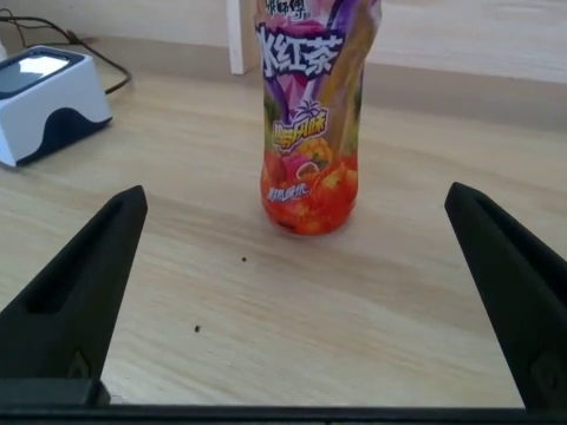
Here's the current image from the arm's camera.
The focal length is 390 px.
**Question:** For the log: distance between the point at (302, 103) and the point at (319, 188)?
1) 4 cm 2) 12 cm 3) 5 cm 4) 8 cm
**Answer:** 3

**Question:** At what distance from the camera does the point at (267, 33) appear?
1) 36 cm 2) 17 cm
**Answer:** 2

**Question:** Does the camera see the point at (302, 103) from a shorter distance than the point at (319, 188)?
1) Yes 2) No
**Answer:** 1

